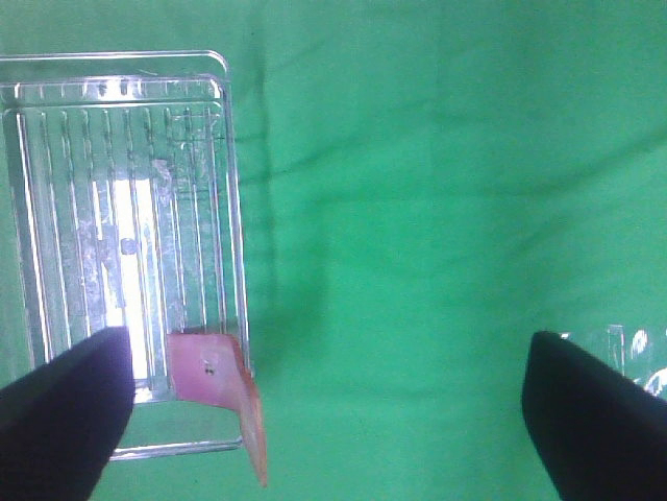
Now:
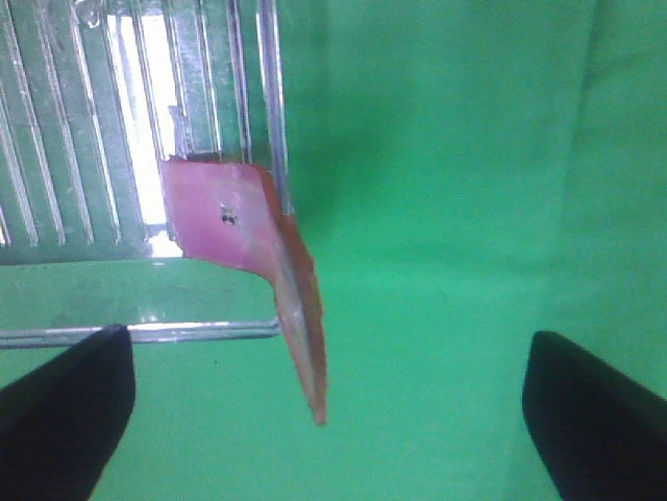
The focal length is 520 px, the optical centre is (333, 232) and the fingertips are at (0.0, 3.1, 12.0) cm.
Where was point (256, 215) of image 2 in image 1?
[228, 367]
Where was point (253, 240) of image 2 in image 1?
[225, 384]
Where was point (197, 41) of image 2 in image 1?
[195, 260]
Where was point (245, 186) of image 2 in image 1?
[221, 348]
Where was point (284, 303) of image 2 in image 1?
[246, 427]
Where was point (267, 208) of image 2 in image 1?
[235, 362]
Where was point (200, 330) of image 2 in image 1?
[190, 447]
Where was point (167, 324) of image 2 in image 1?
[166, 444]
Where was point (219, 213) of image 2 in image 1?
[203, 367]
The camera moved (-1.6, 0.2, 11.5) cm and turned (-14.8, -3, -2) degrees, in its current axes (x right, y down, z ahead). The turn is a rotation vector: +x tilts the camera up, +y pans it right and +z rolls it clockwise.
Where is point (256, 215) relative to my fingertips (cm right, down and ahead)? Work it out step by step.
Match in image 1: (228, 367)
Lens distortion: small, but there's too little parallax to triangulate reliably
Estimated depth: about 19.1 cm
Right of the camera = (x - centre x) * depth / focal length = (256 - 333) * 19.1 / 520 = -2.8 cm
Down from the camera = (y - centre y) * depth / focal length = (215 - 232) * 19.1 / 520 = -0.6 cm
Offset = (right, down, depth) - fingertips = (-2.8, -0.6, 19.1) - (0.0, 3.1, 12.0) = (-2.8, -3.7, 7.1) cm
Is that point where the fingertips would close? no
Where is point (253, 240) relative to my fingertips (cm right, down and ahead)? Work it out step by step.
Match in image 1: (225, 384)
Lens distortion: small
With the camera's turn undone = (225, 384) rotated by (14.8, 3, 2) degrees = (254, 242)
Parallax in y = 242 - 240 = 2 px, too small to triangulate
Estimated depth: about 19.5 cm
Right of the camera = (x - centre x) * depth / focal length = (253 - 333) * 19.5 / 520 = -3.0 cm
Down from the camera = (y - centre y) * depth / focal length = (240 - 232) * 19.5 / 520 = 0.3 cm
Offset = (right, down, depth) - fingertips = (-3.0, 0.3, 19.5) - (0.0, 3.1, 12.0) = (-3.0, -2.8, 7.5) cm
Is that point where the fingertips would close? no
